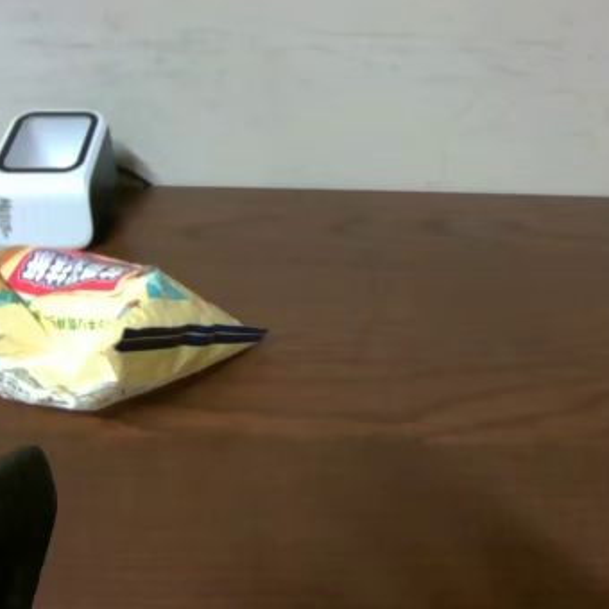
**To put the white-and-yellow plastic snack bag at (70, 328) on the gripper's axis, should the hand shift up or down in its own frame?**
down

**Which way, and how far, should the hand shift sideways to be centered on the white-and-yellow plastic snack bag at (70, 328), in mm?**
152 to the left

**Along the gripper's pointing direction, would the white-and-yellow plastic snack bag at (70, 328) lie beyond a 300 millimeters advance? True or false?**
False

